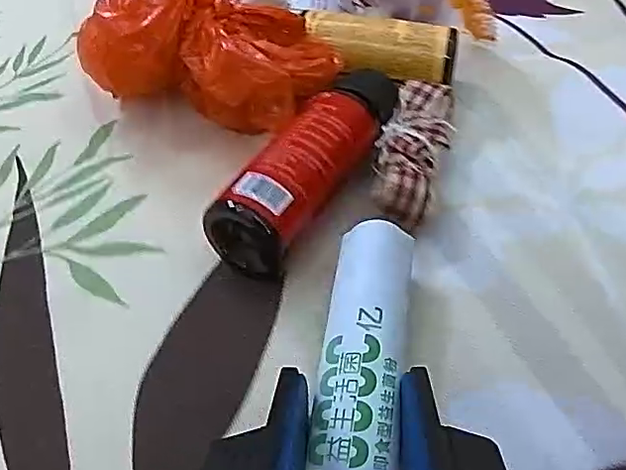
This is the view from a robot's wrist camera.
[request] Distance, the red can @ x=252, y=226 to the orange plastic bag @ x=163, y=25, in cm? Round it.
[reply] I'd say 7 cm.
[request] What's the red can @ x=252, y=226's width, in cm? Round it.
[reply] Just about 2 cm.
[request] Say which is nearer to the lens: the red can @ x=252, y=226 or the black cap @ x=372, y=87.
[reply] the red can
